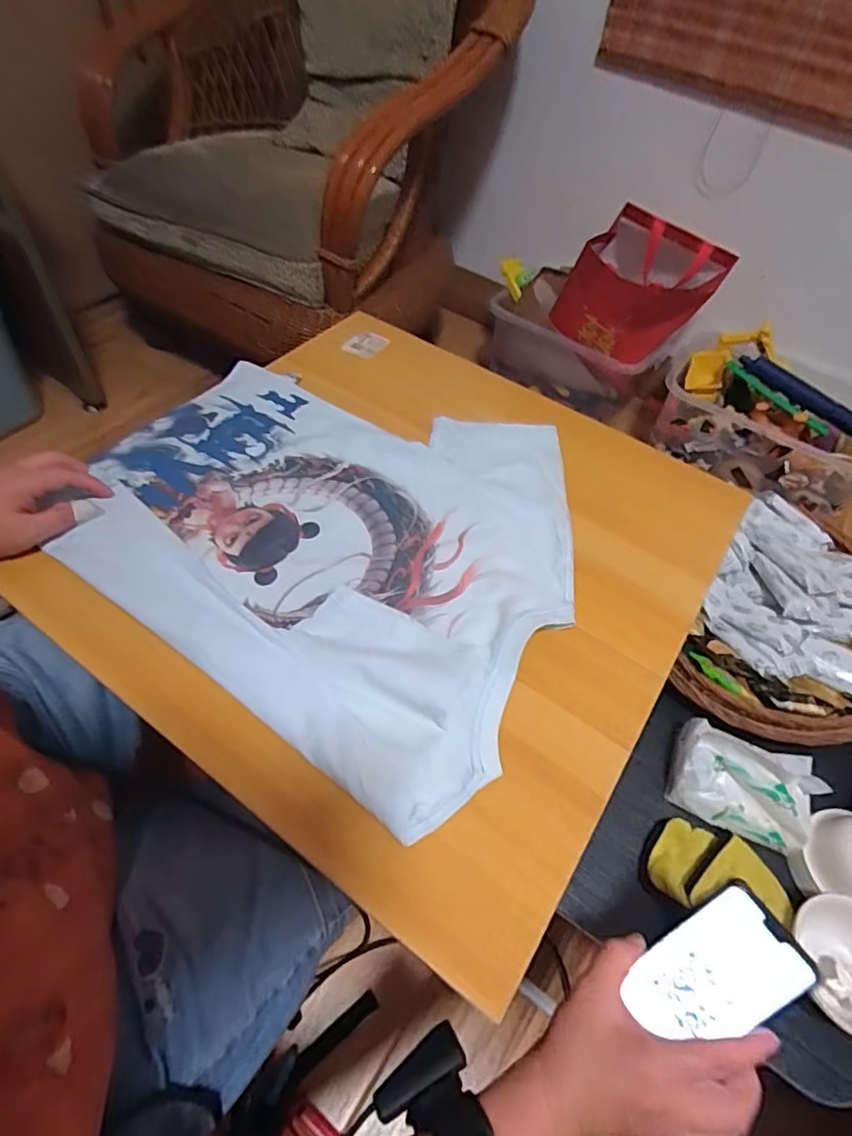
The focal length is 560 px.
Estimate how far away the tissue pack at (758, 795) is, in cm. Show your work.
Endpoints: (679, 732), (829, 793)
Real span ≈ 17.4 cm
Span in pixels = √((829 - 679)² + (793 - 732)²) = 162 px
Depth = focal length × real span / span in pixels = 560 × 17.4 / 162 = 60.1 cm
